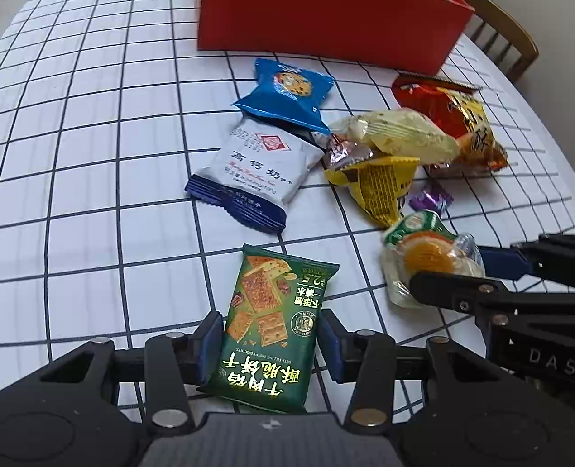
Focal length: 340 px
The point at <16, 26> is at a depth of 25.3 cm.
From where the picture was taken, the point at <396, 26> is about 28.3 cm away.
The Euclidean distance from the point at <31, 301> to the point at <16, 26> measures 36.6 cm.
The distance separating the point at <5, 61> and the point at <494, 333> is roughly 44.2 cm.
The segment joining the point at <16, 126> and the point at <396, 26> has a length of 35.7 cm.
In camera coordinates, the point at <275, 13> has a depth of 25.6 cm.
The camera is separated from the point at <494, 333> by 10.7 cm.
